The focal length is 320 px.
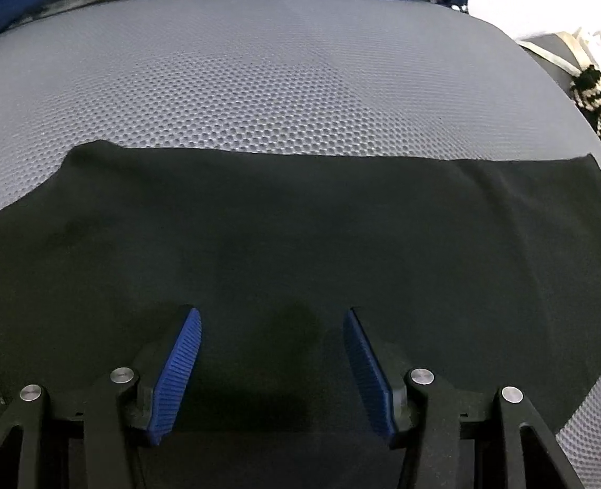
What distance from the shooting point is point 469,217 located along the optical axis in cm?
19.3

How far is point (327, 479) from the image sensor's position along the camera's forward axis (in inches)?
4.28

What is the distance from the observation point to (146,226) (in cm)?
14.5

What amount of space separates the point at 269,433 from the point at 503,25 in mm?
887

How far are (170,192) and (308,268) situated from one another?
3.12 inches

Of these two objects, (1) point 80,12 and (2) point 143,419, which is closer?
(2) point 143,419

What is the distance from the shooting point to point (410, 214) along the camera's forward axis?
0.18m

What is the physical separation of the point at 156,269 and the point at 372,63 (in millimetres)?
253

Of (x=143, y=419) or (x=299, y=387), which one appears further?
(x=299, y=387)

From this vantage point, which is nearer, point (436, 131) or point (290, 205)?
point (290, 205)

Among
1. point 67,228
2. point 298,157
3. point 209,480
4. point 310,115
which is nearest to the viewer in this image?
point 209,480

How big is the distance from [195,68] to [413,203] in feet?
0.61

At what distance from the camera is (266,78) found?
22.1cm

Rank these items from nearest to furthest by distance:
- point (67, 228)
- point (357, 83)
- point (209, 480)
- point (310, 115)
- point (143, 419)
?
point (143, 419) < point (209, 480) < point (67, 228) < point (310, 115) < point (357, 83)

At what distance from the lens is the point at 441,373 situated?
0.14 m

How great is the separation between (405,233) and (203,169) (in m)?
0.12

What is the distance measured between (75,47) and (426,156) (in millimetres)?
328

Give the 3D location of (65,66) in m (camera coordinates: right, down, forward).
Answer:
(-0.204, -0.156, 0.198)

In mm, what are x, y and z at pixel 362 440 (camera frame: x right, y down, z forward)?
(28, 83, 120)

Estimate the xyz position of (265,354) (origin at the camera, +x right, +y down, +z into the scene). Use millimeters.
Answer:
(-14, 46, 131)

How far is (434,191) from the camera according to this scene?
0.20 m

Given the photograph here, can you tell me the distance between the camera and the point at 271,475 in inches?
4.18

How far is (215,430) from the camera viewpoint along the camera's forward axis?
111mm
